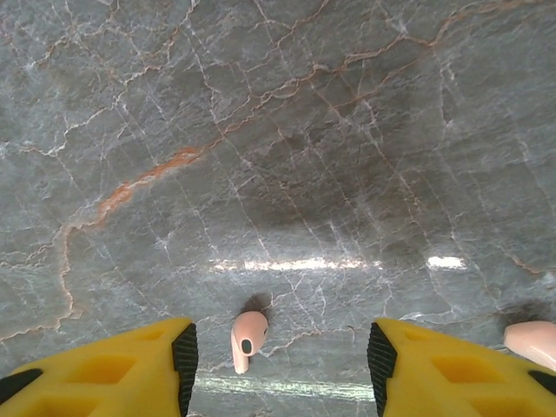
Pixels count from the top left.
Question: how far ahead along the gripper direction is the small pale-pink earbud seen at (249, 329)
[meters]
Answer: 0.024 m.

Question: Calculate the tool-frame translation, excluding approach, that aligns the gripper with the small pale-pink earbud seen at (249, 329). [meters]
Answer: Left: 0.012 m, down: 0.024 m.

